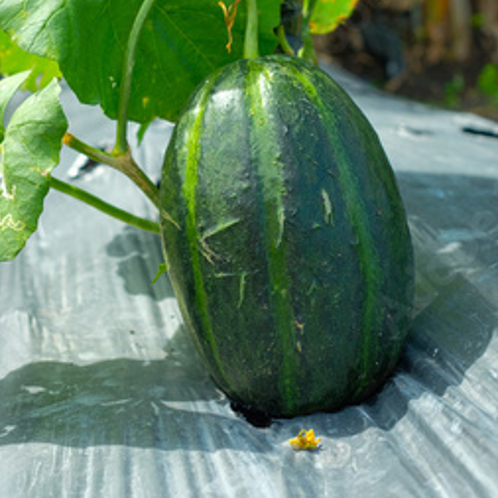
Measure longest side of the striped melon located at 286,237.
A: 81 millimetres
B: 124 millimetres
C: 188 millimetres
=> C
teleop here, will the striped melon located at 286,237 fit between the pads at 200 millimetres open?
A: Yes
B: No
=> A
Estimate depth: the plant stalk located at 136,40.
A: 370 millimetres
B: 110 millimetres
C: 678 millimetres
D: 202 millimetres
=> C
